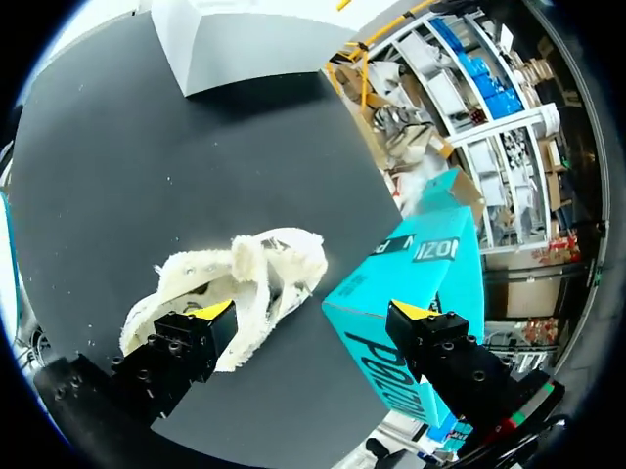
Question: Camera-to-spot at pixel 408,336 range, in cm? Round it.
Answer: roughly 8 centimetres

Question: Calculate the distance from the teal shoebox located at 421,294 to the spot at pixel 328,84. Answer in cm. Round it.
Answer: roughly 43 centimetres

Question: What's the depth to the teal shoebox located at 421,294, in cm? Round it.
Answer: roughly 19 centimetres

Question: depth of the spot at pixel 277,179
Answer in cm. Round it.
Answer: roughly 28 centimetres

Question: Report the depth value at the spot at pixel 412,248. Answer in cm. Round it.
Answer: roughly 29 centimetres

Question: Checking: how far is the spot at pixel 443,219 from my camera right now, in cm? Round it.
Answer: roughly 32 centimetres

